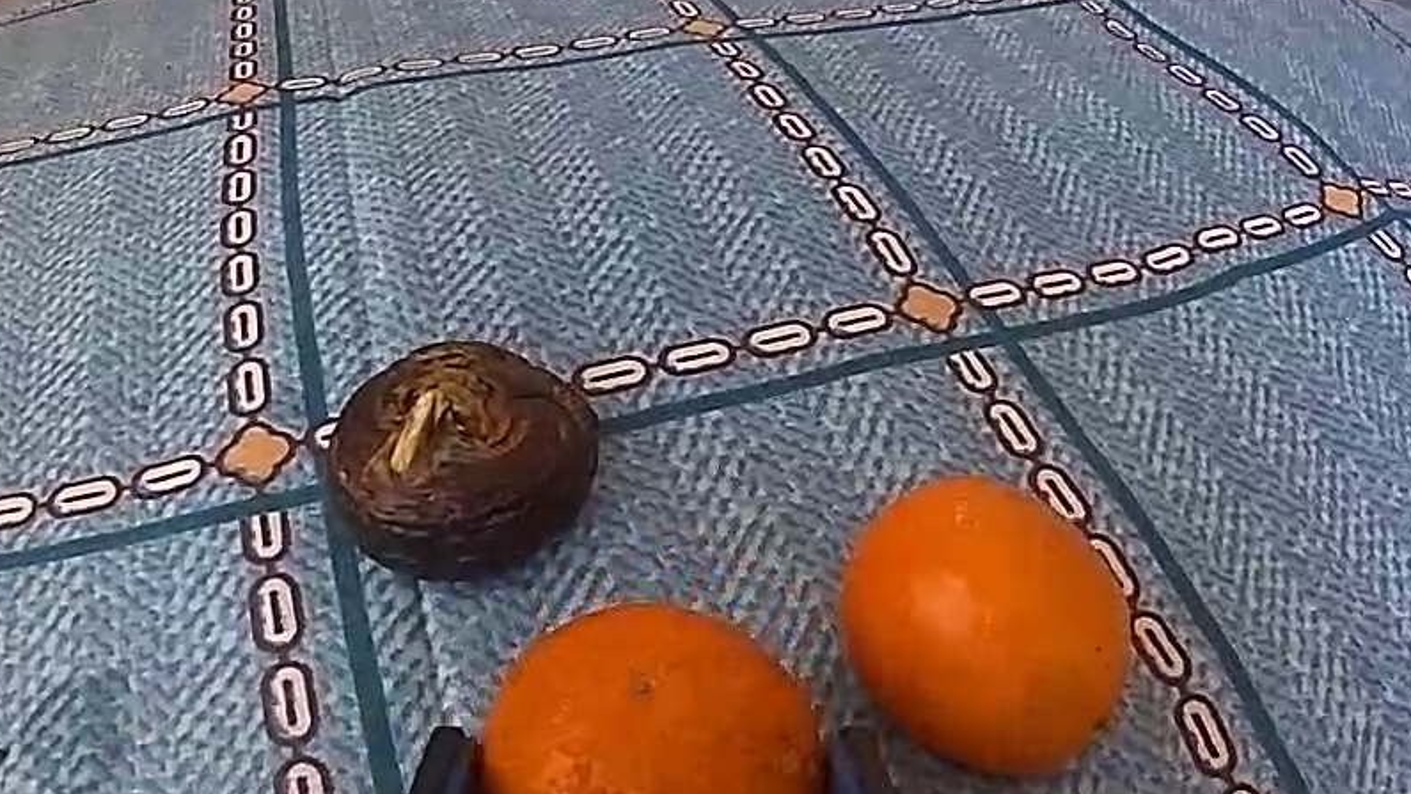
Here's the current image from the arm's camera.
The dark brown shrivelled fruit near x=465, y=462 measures 39mm across.
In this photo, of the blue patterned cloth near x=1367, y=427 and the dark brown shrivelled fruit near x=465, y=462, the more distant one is the blue patterned cloth.
